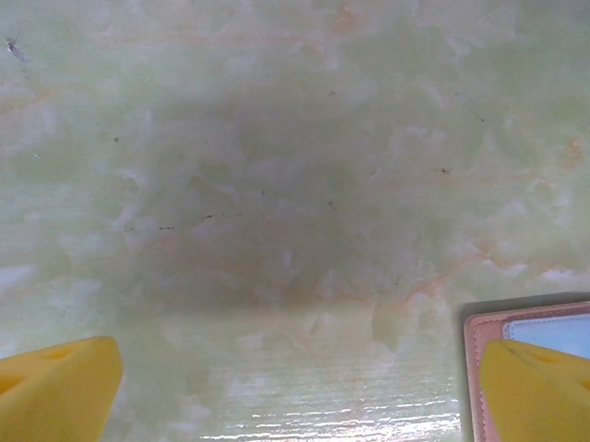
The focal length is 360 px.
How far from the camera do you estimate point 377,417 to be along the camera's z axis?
15.0 centimetres

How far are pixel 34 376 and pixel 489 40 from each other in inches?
8.02

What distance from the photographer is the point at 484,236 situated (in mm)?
160

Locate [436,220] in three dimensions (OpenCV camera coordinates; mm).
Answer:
(62, 0, 158)

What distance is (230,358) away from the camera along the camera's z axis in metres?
0.14

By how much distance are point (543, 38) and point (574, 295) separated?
0.12m

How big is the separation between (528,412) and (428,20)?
0.16 meters

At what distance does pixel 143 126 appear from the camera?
0.473 ft

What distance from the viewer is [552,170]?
166 millimetres

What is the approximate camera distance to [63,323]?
0.450 feet

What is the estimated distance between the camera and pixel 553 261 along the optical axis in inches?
6.44

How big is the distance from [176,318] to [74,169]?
0.07 m

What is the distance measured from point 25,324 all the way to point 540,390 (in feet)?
0.54

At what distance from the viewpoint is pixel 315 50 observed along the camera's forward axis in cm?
15.5

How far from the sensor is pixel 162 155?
0.14m

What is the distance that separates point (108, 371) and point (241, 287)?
0.06 meters

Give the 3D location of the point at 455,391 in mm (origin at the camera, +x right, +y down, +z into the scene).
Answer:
(69, 74, 155)

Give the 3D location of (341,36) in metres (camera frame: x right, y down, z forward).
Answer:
(0.020, -0.080, 0.156)
